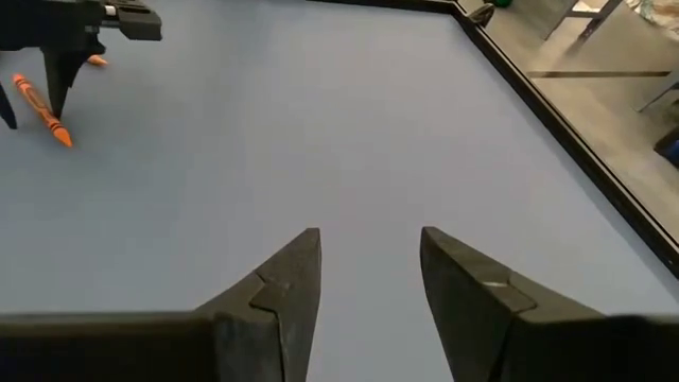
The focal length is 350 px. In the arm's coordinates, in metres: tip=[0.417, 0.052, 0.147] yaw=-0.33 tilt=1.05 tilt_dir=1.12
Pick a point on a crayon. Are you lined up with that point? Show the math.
Crayon: at (59, 133)
Going straight down, the gripper lands at: (305, 358)
Offset right in the image ~ -0.208 m
Offset up in the image ~ 0.151 m
Image right, in the arm's axes = (cos(yaw), sin(yaw)) = (cos(-0.33), sin(-0.33)) = (0.946, -0.324)
Image up, in the arm's axes = (-sin(yaw), cos(yaw)) = (0.324, 0.946)
Move = offset right * image right + offset up * image up = -0.208 * (0.946, -0.324) + 0.151 * (0.324, 0.946) = (-0.148, 0.210) m
Target = tip + move = (0.417, 0.052) + (-0.148, 0.210) = (0.269, 0.262) m
Distance to move = sqrt((-0.148)**2 + 0.210**2) = 0.257 m
Lined up (within 0.02 m)? 0.257 >= 0.02, so no
